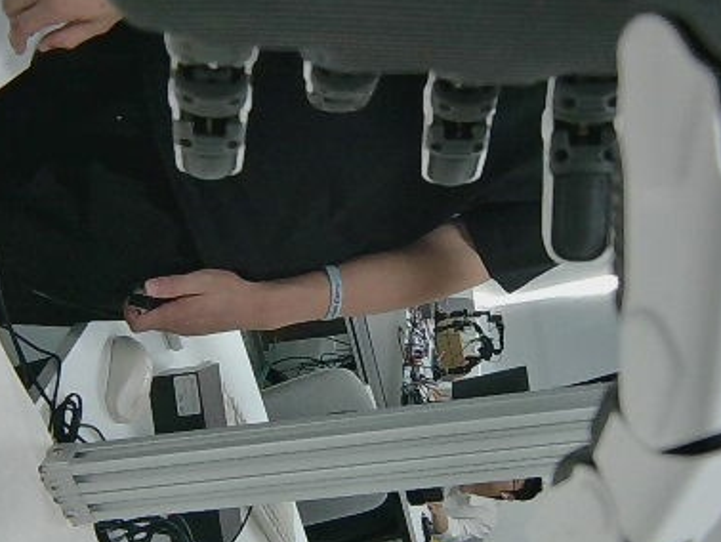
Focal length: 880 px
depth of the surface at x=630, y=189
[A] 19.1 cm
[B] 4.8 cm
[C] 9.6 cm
[C]
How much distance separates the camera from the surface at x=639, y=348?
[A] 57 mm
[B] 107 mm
[B]
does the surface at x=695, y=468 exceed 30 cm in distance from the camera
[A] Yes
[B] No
[B]
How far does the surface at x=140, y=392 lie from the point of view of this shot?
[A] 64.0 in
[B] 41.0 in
[B]
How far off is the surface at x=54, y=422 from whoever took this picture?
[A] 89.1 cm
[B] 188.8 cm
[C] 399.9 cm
[A]
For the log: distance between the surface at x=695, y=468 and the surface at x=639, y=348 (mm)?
19 mm
